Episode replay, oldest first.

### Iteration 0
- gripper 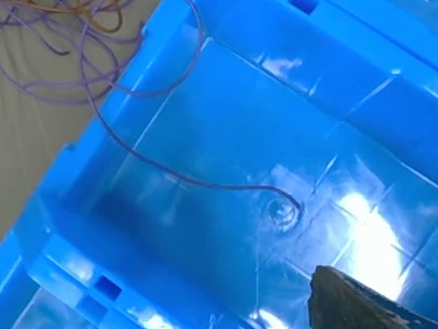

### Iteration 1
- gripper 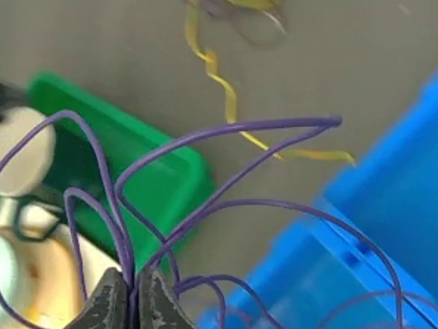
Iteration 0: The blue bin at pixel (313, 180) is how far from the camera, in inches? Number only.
14
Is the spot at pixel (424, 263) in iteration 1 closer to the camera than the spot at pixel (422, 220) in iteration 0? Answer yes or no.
no
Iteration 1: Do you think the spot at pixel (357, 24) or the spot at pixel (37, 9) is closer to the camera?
spot at pixel (357, 24)
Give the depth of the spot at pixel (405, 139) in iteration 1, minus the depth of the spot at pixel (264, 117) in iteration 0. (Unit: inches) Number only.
3
